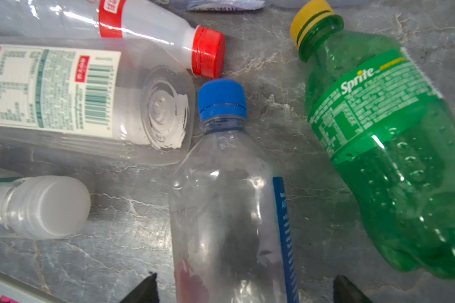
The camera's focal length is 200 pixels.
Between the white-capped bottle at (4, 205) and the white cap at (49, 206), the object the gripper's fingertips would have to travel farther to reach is the white-capped bottle.
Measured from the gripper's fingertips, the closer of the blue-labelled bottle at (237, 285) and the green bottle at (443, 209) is the blue-labelled bottle.
